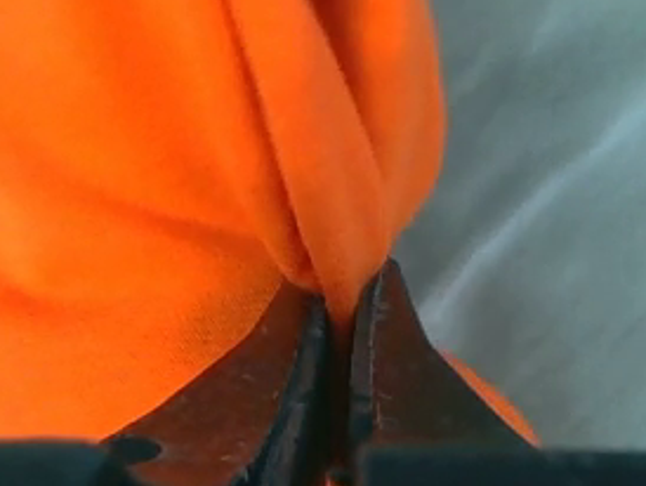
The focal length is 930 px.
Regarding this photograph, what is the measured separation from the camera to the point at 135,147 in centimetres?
15.2

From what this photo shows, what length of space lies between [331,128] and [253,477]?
7.3 cm

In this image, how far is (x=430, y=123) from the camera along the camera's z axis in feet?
0.544

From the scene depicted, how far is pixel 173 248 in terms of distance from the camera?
157mm

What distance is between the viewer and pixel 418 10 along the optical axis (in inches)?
6.04

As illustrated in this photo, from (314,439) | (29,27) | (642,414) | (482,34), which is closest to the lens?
(314,439)

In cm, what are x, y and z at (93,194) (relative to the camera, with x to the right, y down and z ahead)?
(-3.8, -0.8, 15.6)

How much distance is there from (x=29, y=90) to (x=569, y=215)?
0.109 m

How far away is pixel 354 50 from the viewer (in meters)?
0.149

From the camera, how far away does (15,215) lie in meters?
0.161

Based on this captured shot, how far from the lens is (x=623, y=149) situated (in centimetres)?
18.8

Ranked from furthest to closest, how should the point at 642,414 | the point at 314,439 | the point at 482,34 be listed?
the point at 642,414 > the point at 482,34 > the point at 314,439

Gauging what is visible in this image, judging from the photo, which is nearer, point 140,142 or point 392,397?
point 392,397

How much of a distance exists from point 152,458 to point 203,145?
0.080 m

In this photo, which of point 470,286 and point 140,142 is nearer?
point 140,142

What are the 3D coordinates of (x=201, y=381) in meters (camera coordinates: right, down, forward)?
(-0.012, 0.014, 0.097)

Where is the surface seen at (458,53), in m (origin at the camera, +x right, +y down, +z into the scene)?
(0.027, -0.038, 0.180)

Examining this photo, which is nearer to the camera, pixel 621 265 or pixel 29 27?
pixel 29 27

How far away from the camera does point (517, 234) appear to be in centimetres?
19.3

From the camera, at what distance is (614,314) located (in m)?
0.200

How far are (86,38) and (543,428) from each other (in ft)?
0.424

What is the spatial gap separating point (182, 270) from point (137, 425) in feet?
0.242
